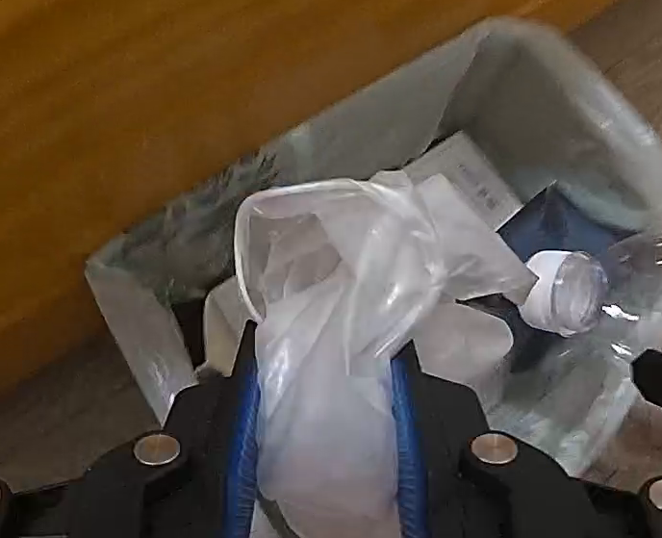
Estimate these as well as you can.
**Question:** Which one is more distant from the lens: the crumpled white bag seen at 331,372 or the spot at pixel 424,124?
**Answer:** My answer is the spot at pixel 424,124.

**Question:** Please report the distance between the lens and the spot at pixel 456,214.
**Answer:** 146 millimetres or so.

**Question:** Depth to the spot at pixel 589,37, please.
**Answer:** Looks like 538 millimetres.

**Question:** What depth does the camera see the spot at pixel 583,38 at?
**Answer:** It's 536 millimetres away.

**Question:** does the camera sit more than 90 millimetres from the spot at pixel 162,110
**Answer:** Yep.

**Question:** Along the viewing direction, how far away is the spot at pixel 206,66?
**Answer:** 170 millimetres from the camera.

